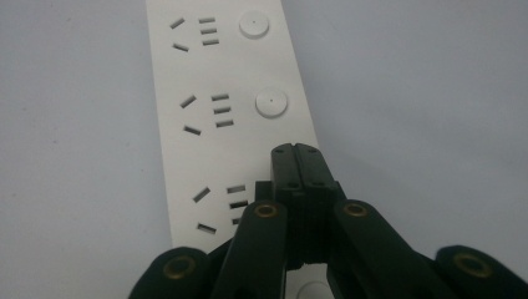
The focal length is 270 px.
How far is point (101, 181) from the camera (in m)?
0.140
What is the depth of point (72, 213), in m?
0.135
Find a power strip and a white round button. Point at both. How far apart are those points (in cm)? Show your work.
Power strip: pixel (233, 111), depth ≈ 12.0 cm
White round button: pixel (253, 21), depth ≈ 13.2 cm
Gap across the image ≈ 4.6 cm
Depth gap = 13.2 - 12.0 = 1.2 cm
Total distance = √(gap across the image² + depth gap²) = √(4.6² + 1.2²) = 4.8 cm
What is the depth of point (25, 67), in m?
0.154
